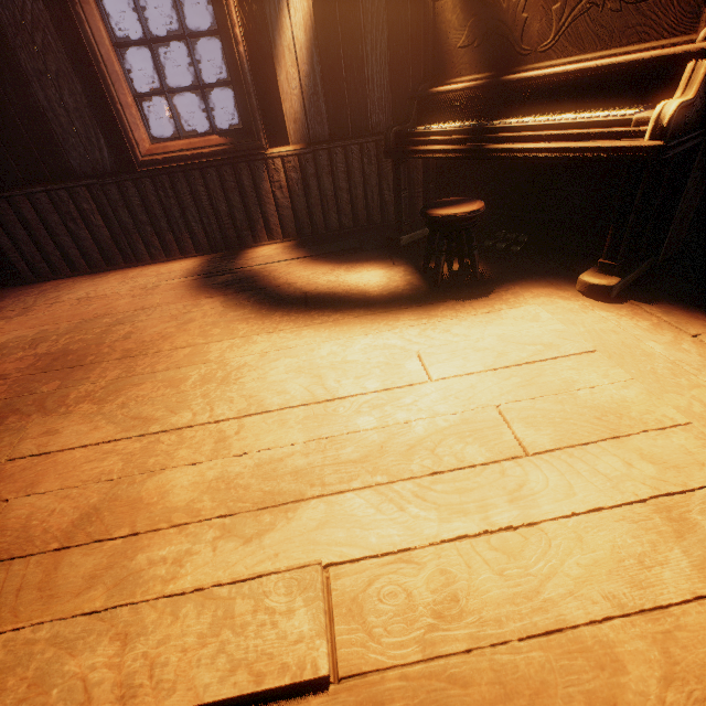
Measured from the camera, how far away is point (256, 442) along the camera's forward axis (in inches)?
57.4

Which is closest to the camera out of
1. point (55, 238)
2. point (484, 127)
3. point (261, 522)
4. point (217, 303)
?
point (261, 522)

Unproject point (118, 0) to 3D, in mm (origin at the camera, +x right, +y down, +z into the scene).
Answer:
(-42915, -64524, 64625)

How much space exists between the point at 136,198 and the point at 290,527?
357 centimetres

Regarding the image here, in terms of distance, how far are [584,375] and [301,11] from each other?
11.4 ft

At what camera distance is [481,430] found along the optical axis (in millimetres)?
1368

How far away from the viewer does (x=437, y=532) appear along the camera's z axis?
107 cm

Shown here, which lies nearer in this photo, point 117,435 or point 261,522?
point 261,522

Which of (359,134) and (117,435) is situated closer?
(117,435)

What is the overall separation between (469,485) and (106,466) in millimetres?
1431

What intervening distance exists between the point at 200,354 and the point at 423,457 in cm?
146

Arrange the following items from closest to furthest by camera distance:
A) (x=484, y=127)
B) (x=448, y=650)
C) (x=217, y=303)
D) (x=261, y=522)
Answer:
1. (x=448, y=650)
2. (x=261, y=522)
3. (x=484, y=127)
4. (x=217, y=303)

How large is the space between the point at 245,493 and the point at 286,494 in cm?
15

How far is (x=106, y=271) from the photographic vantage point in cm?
370

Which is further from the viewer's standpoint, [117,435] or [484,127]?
[484,127]

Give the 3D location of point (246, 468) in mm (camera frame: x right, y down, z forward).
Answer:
(-409, 443, 1356)

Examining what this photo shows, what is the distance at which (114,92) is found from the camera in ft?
9.55

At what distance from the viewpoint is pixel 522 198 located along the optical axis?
8.73ft

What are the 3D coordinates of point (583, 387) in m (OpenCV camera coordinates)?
(0.97, 0.15, 1.49)

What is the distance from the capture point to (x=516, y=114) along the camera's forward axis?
7.57 ft

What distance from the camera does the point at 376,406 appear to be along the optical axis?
1.55 meters

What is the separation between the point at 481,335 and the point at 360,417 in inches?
33.5

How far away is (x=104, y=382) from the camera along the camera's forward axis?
6.47 ft
